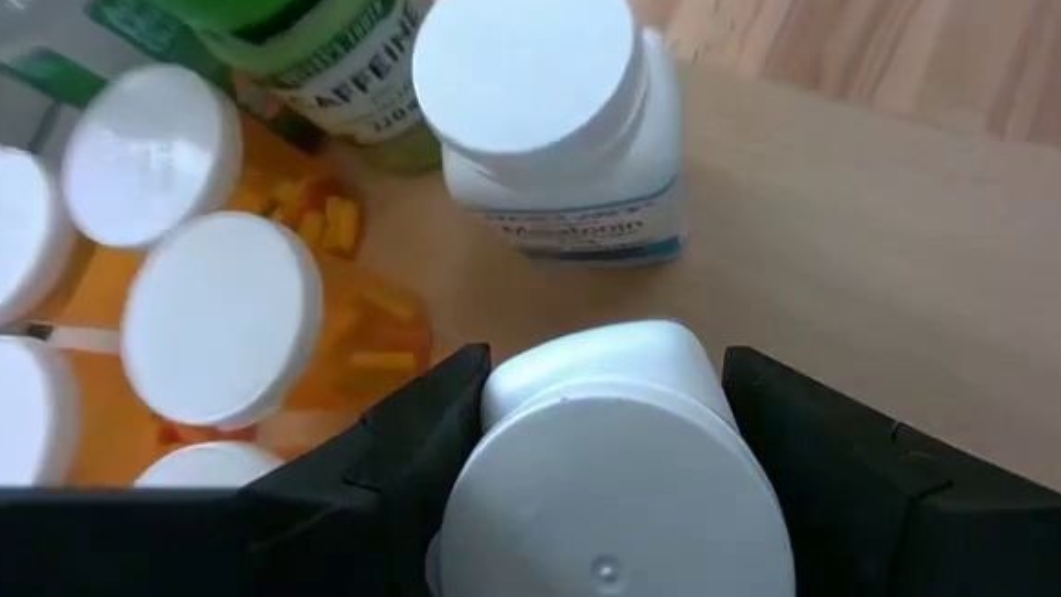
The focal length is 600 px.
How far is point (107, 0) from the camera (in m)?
0.13
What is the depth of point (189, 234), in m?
0.13
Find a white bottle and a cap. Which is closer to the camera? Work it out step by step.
White bottle: at (546, 81), depth ≈ 9.7 cm
Cap: at (153, 146), depth ≈ 13.6 cm
Comparison: 9.7 < 13.6
Closer to the camera: white bottle
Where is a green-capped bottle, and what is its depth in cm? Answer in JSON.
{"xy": [305, 8], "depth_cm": 12.2}
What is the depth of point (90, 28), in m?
0.13
